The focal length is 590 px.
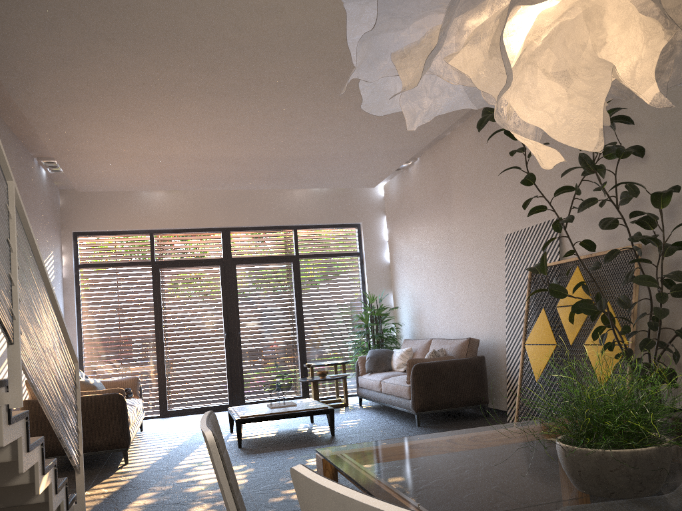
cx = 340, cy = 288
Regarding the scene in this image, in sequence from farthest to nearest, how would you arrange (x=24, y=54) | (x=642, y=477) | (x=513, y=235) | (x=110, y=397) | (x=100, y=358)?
(x=100, y=358) > (x=513, y=235) > (x=110, y=397) > (x=24, y=54) > (x=642, y=477)

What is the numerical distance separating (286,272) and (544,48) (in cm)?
870

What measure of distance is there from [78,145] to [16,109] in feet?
2.80

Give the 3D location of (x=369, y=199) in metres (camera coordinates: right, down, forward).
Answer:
(0.50, -1.52, 10.09)

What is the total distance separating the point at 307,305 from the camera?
982cm

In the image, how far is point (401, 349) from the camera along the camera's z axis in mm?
8139

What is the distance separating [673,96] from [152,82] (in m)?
4.18

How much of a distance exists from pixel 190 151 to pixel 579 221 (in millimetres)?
4513

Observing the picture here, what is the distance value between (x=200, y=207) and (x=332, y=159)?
8.41 feet

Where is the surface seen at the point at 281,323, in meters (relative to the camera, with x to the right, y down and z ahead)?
(-0.98, 0.59, 9.68)

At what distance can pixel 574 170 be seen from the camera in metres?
5.32

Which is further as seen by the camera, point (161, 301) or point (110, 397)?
point (161, 301)

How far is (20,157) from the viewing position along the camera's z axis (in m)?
6.69

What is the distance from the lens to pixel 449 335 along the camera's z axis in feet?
26.3

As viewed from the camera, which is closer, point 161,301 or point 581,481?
point 581,481

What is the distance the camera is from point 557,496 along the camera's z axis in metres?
1.29

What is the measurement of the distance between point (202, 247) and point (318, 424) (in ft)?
12.4

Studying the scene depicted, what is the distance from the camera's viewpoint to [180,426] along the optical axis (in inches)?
311

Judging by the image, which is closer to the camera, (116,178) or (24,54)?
(24,54)

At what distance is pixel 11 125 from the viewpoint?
6.23 meters

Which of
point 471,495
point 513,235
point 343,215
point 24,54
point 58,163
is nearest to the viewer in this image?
point 471,495

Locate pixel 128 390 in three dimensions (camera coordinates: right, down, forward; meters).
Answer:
(-2.62, 1.27, 7.27)

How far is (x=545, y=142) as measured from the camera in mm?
5715
